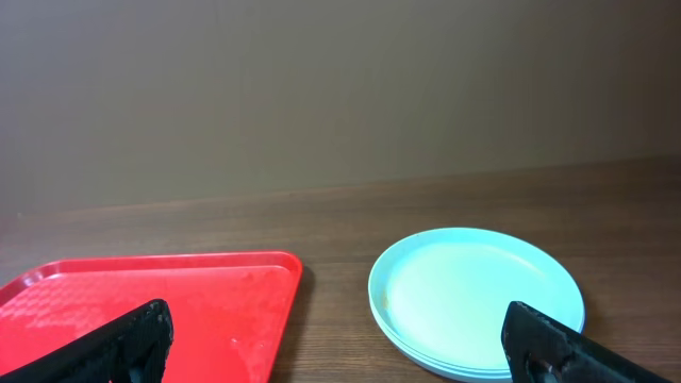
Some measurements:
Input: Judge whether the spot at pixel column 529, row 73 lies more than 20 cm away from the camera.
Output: Yes.
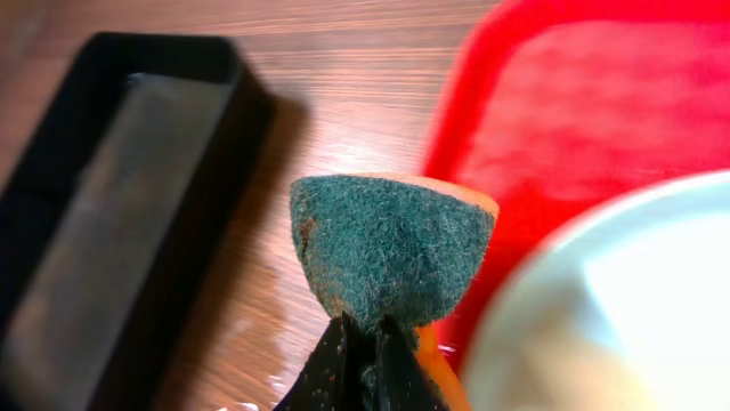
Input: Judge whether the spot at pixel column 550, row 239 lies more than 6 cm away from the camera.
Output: Yes.
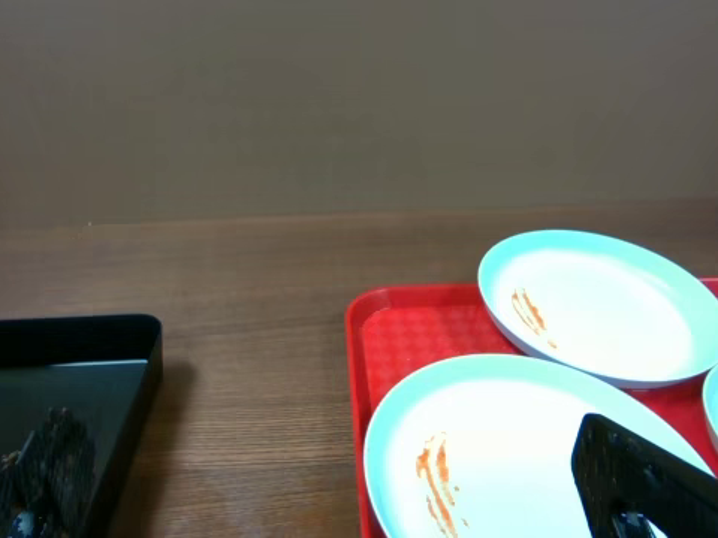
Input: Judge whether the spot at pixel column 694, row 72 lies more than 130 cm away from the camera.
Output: No.
